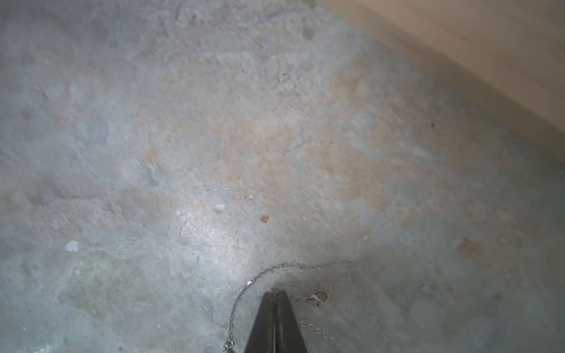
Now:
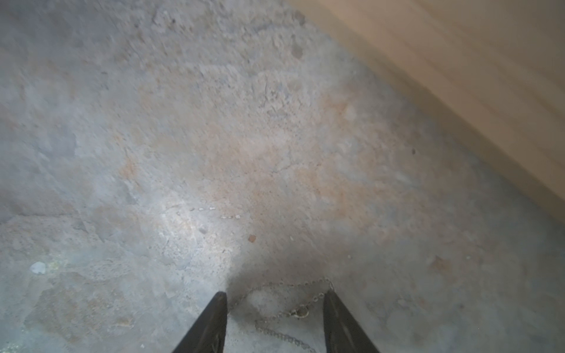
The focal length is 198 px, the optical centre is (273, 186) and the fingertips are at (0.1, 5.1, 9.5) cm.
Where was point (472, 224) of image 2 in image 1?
[505, 201]
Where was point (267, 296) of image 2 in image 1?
[280, 279]
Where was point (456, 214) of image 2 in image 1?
[485, 190]
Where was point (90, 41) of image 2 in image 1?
[123, 40]
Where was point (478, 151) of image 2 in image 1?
[508, 119]
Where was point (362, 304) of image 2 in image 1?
[382, 290]
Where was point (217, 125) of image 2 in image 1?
[232, 108]
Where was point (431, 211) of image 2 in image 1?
[456, 188]
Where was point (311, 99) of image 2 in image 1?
[322, 78]
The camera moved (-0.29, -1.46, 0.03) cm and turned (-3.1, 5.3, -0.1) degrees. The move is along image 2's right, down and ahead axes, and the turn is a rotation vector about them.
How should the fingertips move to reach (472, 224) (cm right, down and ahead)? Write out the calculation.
Same point in image 1: (505, 201)
Lens distortion: small
Without the rotation = (505, 201) rotated by (3.1, -5.3, 0.1) degrees = (465, 190)
Shift in y = 190 - 224 = -34 px
Pixels from centre = 190 - 186 = 4 px
Depth = (focal length · move down - pixels from centre · move ahead) / shift = (198 · (-1.46) - 4 · 0.03) / (-34) = (-289.08 - 0.12) / (-34) = -289.2 / (-34) = 8.5 cm
Right of the camera = (x - centre x) · depth / focal length = (472 - 273) · 8.5 / 198 = 8.5 cm
Down from the camera = (y - centre y) · depth / focal length = (224 - 186) · 8.5 / 198 = 1.6 cm
Offset = (right, down, depth) - fingertips = (8.5, 1.6, 8.5) - (0.1, 5.1, 9.5) = (8.4, -3.5, -1.0) cm
Between the fingers? no
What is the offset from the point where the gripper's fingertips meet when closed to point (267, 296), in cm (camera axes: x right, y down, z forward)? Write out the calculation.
Same point in image 1: (280, 279)
Lens distortion: small
Without the rotation = (280, 279) rotated by (3.1, -5.3, 0.1) degrees = (262, 266)
Shift in y = 266 - 296 = -30 px
Pixels from centre = 266 - 186 = 80 px
Depth = (focal length · move down - pixels from centre · move ahead) / shift = (198 · (-1.46) - 80 · 0.03) / (-30) = (-289.08 - 2.4) / (-30) = -291.48 / (-30) = 9.7 cm
Right of the camera ≈ -0.3 cm
Down from the camera ≈ 5.0 cm
Offset = (right, down, depth) - fingertips = (-0.3, 5.0, 9.7) - (0.1, 5.1, 9.5) = (-0.4, -0.1, 0.2) cm
Between the fingers? yes
